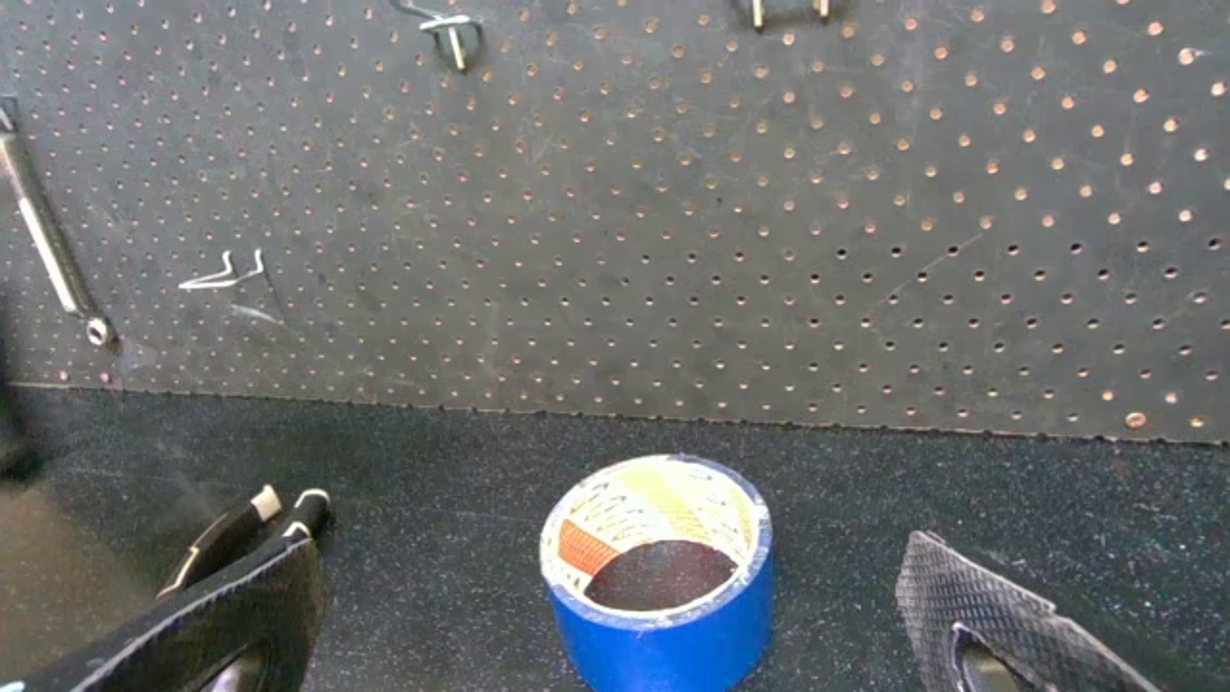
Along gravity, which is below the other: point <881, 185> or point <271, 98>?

Point <881, 185>.

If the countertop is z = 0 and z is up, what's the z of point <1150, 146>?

~144 millimeters.

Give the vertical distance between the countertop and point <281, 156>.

~163 millimeters.

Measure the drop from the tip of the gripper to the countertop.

~155 millimeters.

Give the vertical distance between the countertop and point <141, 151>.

~173 millimeters.

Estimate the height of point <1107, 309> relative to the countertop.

~70 millimeters.

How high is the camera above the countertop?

~229 millimeters.

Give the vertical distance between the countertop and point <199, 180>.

~152 millimeters.

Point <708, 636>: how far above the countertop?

~38 millimeters.

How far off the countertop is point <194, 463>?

~0 millimeters.

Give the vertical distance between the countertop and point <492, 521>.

~0 millimeters.

